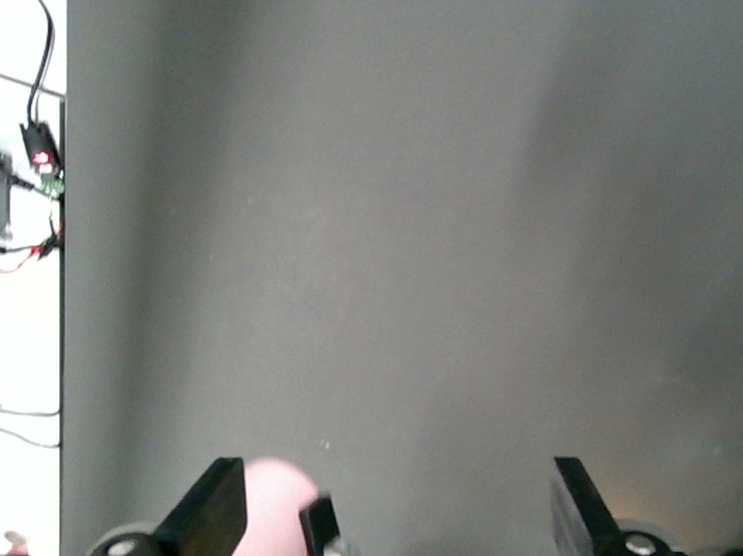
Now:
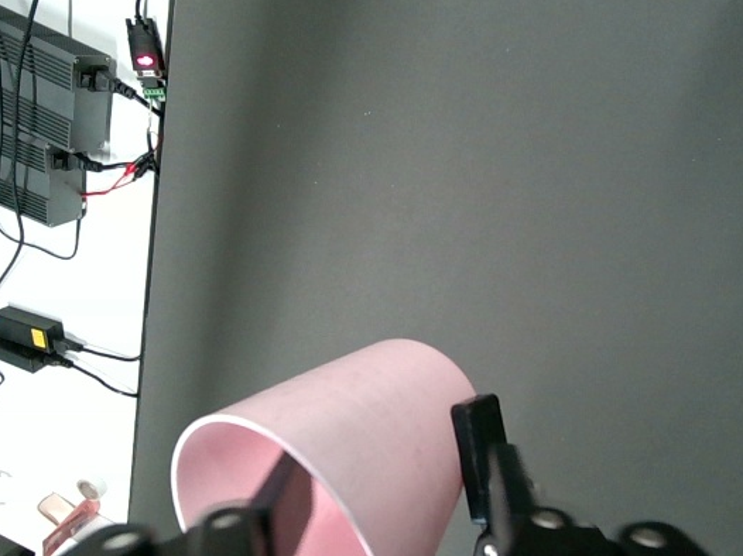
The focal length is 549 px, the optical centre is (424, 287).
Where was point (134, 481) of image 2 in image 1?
[63, 524]
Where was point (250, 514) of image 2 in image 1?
on the gripper
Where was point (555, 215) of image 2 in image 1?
[414, 275]
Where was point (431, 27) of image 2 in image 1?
[297, 133]
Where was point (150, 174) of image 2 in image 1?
[55, 252]
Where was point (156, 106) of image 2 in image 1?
[55, 195]
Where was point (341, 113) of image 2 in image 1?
[227, 200]
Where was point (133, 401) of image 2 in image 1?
[56, 451]
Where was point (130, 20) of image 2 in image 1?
[23, 124]
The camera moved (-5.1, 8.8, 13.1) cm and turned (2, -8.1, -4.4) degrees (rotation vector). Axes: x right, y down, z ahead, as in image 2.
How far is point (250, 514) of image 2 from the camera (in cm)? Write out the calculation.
Same point in image 1: it moves with the camera, so can't triangulate
Depth ≈ 12.0 cm
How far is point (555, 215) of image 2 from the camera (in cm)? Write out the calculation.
Same point in image 1: (414, 275)
Lens distortion: small
Without the rotation = (414, 275) rotated by (-2, 8.1, 4.4) degrees = (492, 296)
Parallax in y = 296 − 215 = 81 px
Pixels from centre = 296 − 287 = 9 px
Depth = (focal length × move down − pixels from centre × move ahead) / parallax = (549 × 8.8 − 9 × 13.1) / 81 = (4831.2 − 117.9) / 81 = 4713.3 / 81 = 58.2 cm
